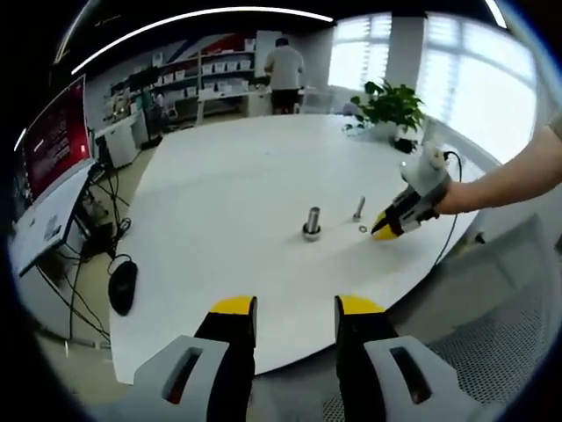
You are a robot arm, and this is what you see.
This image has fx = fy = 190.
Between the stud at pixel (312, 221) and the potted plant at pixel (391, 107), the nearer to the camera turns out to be the stud.
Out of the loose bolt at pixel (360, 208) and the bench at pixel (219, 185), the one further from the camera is the bench.
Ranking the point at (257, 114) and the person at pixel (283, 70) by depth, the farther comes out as the point at (257, 114).
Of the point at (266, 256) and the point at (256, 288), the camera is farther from the point at (266, 256).
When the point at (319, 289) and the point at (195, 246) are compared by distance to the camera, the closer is the point at (319, 289).
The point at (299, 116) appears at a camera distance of 112.5cm.
